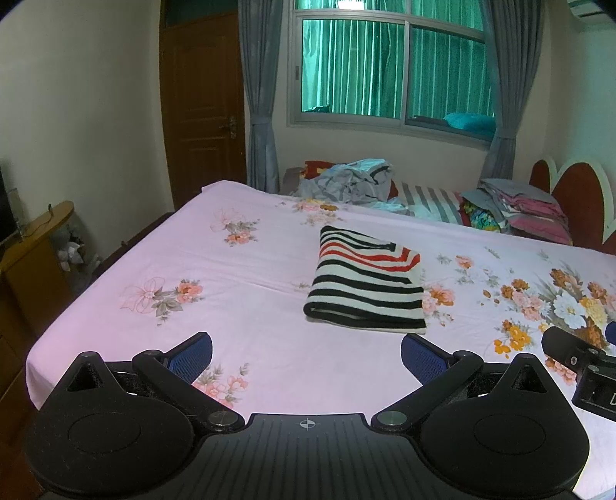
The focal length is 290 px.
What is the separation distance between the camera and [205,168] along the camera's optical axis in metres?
2.322

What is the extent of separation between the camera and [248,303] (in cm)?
53.0

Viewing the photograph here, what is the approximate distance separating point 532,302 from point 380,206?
1067 millimetres

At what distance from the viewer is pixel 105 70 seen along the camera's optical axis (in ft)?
4.600

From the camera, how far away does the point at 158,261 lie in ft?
2.013

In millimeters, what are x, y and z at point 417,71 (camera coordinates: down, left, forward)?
(-1520, -841, 1738)

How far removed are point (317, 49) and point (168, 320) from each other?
2232 mm

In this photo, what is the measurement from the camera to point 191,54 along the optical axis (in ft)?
5.795

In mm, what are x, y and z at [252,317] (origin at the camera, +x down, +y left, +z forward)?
(90, 101, 503)

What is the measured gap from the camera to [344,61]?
1789 millimetres

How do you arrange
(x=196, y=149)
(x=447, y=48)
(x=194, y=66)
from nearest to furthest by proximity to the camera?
(x=447, y=48) → (x=194, y=66) → (x=196, y=149)

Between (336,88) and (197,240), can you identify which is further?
(336,88)

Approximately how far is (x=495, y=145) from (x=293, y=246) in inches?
78.31

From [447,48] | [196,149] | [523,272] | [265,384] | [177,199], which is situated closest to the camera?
[265,384]

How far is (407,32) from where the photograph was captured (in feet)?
4.909

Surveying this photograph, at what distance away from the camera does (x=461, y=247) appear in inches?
29.16

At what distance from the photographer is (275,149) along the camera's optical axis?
2.153m

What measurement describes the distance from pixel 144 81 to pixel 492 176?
3050 mm

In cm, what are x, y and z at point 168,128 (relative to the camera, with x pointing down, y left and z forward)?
(-126.4, 128.1, 217.5)

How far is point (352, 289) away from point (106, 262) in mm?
2262

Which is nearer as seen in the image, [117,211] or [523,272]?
[523,272]

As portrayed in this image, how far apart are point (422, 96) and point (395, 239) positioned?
1.789m
